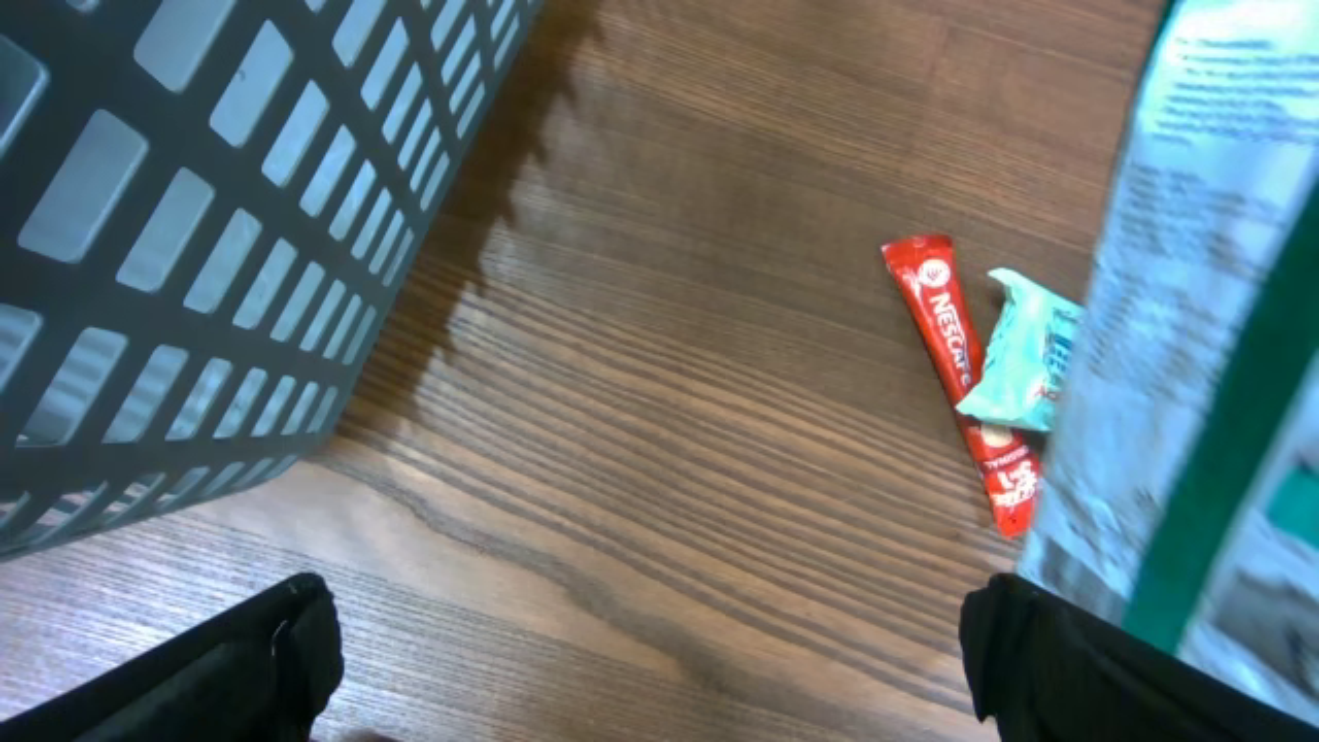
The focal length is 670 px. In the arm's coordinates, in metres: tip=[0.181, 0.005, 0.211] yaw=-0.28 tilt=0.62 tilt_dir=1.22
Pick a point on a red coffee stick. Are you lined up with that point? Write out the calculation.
Red coffee stick: pixel (918, 256)
Going straight down, the gripper lands at: (635, 518)
Error right in the picture ~ 0.139 m
Error up in the picture ~ 0.129 m
Picture right, in the arm's axes = (cos(yaw), sin(yaw)) = (cos(-0.28), sin(-0.28)) = (0.961, -0.276)
Picture up, in the arm's axes = (-sin(yaw), cos(yaw)) = (0.276, 0.961)
Move = error right * picture right + error up * picture up = 0.139 * (0.961, -0.276) + 0.129 * (0.276, 0.961) = (0.169, 0.086) m
Target = tip + move = (0.181, 0.005) + (0.169, 0.086) = (0.350, 0.091) m
Length of the move = sqrt(0.169**2 + 0.086**2) = 0.190 m
Lined up (within 0.02 m)? 0.190 >= 0.02, so no
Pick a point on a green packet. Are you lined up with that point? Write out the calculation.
Green packet: pixel (1010, 400)
Going straight down, the gripper lands at: (635, 518)
Error right in the picture ~ 0.171 m
Error up in the picture ~ 0.056 m
Picture right, in the arm's axes = (cos(yaw), sin(yaw)) = (cos(-0.28), sin(-0.28)) = (0.961, -0.276)
Picture up, in the arm's axes = (-sin(yaw), cos(yaw)) = (0.276, 0.961)
Move = error right * picture right + error up * picture up = 0.171 * (0.961, -0.276) + 0.056 * (0.276, 0.961) = (0.180, 0.007) m
Target = tip + move = (0.181, 0.005) + (0.180, 0.007) = (0.361, 0.012) m
Length of the move = sqrt(0.180**2 + 0.007**2) = 0.180 m
Lined up (within 0.02 m)? 0.180 >= 0.02, so no
